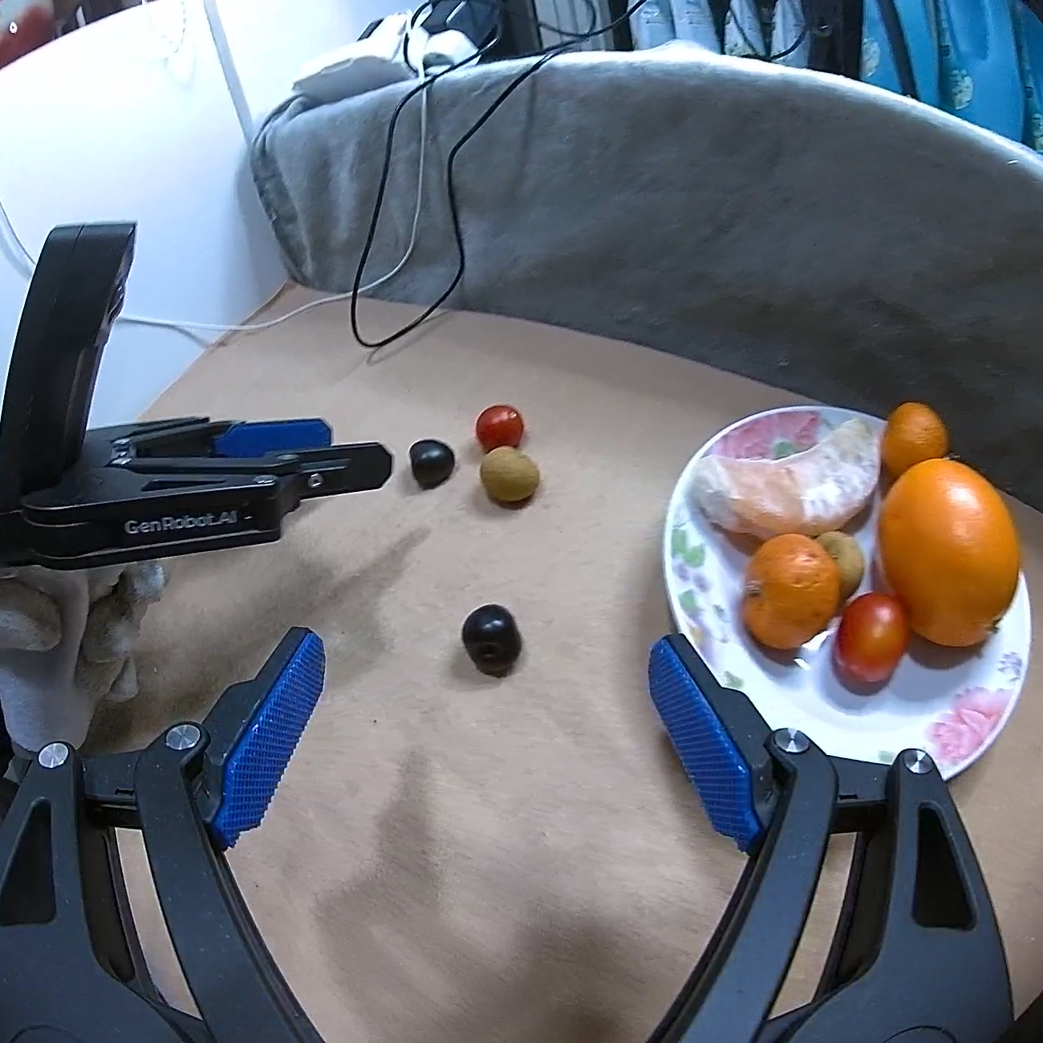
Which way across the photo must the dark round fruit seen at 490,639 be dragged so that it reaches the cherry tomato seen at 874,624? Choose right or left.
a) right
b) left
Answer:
a)
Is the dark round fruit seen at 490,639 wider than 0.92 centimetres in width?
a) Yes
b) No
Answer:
a)
